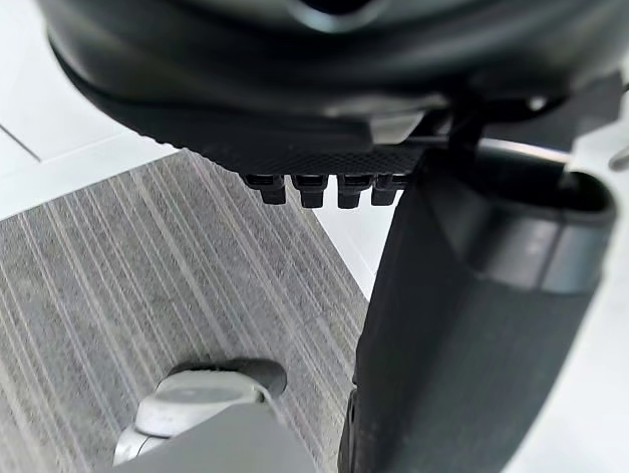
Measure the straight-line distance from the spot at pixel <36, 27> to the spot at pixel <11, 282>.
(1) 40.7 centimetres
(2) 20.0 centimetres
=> (1) 40.7 centimetres
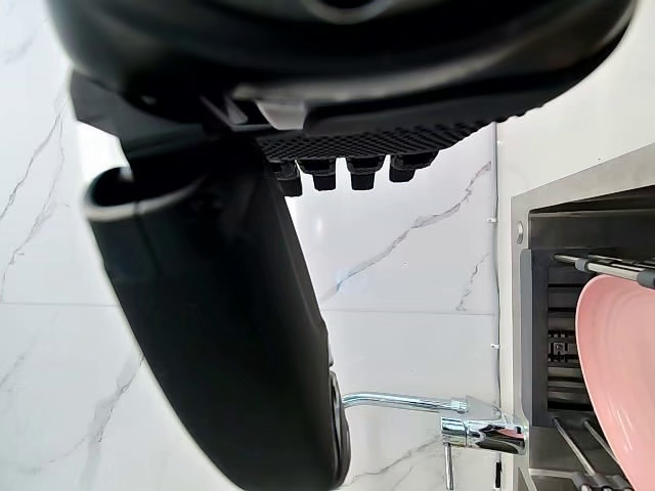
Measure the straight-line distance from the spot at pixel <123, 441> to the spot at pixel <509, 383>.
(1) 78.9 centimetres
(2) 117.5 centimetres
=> (1) 78.9 centimetres
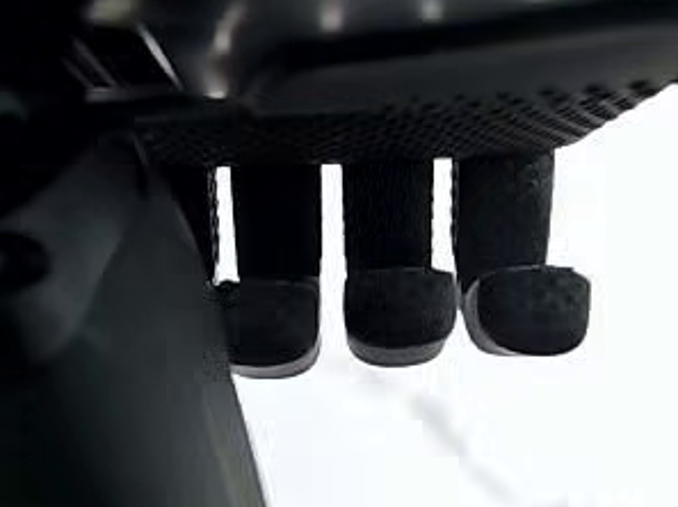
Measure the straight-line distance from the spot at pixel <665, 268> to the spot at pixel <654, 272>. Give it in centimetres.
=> 0.8 centimetres
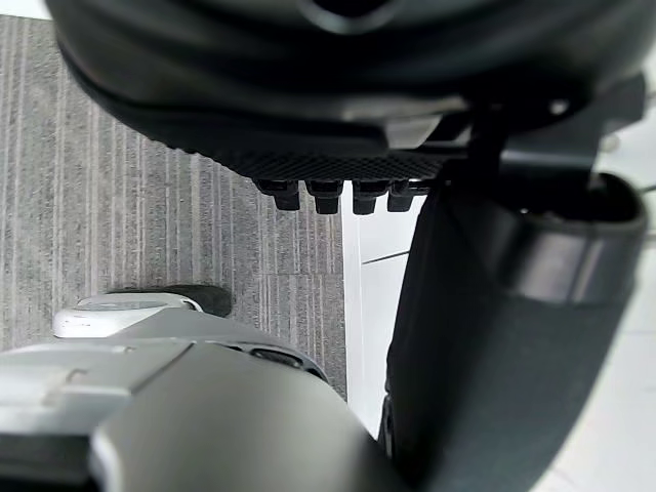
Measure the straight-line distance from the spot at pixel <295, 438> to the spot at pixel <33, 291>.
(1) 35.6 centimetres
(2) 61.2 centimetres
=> (2) 61.2 centimetres
